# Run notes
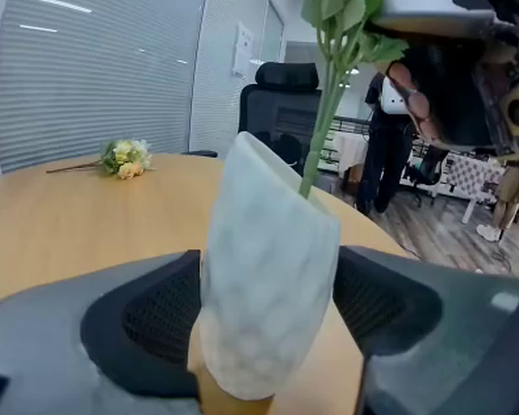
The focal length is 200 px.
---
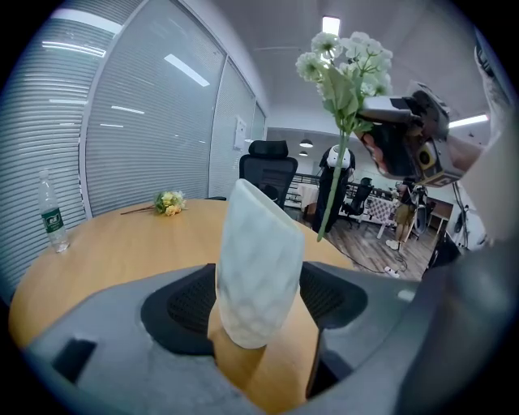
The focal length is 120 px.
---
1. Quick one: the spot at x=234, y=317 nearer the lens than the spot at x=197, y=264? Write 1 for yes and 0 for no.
1
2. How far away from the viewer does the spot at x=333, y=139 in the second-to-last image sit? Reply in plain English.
About 2.25 m from the camera.
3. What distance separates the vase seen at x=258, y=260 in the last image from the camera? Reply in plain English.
About 0.07 m.
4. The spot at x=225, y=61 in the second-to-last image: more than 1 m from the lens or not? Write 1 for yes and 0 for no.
1
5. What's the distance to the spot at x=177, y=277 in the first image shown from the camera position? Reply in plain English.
0.08 m, roughly.
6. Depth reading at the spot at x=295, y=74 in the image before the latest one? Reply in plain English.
Approximately 0.86 m.
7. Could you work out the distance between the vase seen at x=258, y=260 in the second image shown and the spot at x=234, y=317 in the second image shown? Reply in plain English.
About 0.06 m, straight-line.
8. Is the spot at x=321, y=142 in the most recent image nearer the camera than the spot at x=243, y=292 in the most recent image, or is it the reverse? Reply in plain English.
The spot at x=243, y=292 in the most recent image is closer.
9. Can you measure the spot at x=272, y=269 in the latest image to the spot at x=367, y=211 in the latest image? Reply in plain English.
Roughly 4.11 m.
